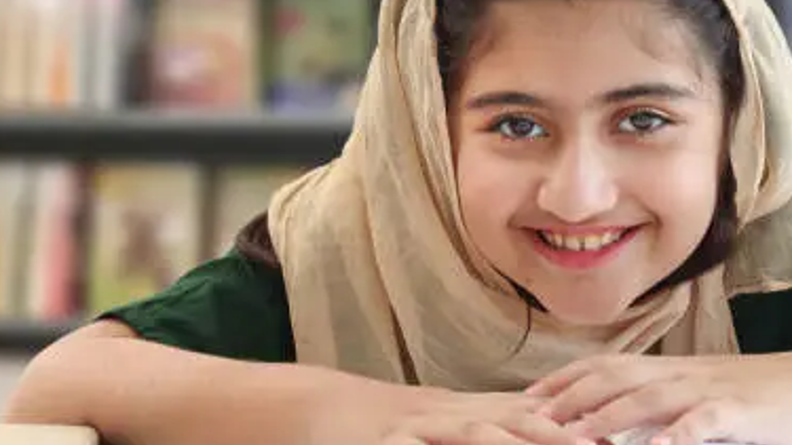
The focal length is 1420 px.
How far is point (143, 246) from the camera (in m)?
2.555
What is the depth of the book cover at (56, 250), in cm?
253.9
